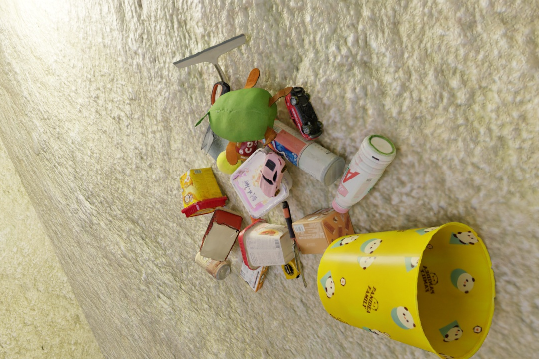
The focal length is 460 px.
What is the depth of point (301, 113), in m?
0.978
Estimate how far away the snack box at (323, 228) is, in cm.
103.6
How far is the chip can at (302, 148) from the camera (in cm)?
103.0
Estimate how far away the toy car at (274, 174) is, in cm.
105.9
